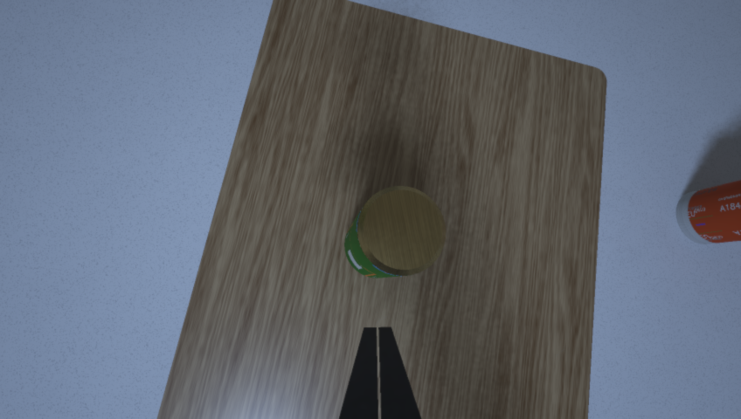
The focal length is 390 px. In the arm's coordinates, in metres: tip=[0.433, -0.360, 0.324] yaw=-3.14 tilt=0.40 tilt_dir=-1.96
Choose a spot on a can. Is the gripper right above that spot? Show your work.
Can: pixel (396, 234)
Where the gripper would land: (338, 303)
Error right in the picture ≈ 0.034 m
Error up in the picture ≈ 0.053 m
Picture right, in the arm's axes = (cos(yaw), sin(yaw)) = (cos(-3.14), sin(-3.14)) = (-1.000, -0.002)
Picture up, in the arm's axes = (-sin(yaw), cos(yaw)) = (0.002, -1.000)
Move = error right × picture right + error up × picture up = 0.034 × (-1.000, -0.002) + 0.053 × (0.002, -1.000) = (-0.034, -0.053) m
New position = tip + move = (0.433, -0.360) + (-0.034, -0.053) = (0.399, -0.413) m
Distance to move = √((-0.034)² + (-0.053)²) = 0.063 m
Lined up (within 0.02 m)? 0.063 ≥ 0.02, so no
